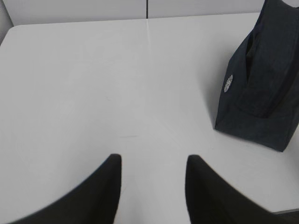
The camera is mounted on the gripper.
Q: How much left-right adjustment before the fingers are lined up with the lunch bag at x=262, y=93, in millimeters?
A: right 145 millimeters
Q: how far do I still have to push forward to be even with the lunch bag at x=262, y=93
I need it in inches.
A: 7.5 inches
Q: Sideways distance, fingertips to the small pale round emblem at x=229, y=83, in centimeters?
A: right 13.2 centimeters
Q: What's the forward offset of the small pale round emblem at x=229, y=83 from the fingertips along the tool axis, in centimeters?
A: 28.4 centimeters
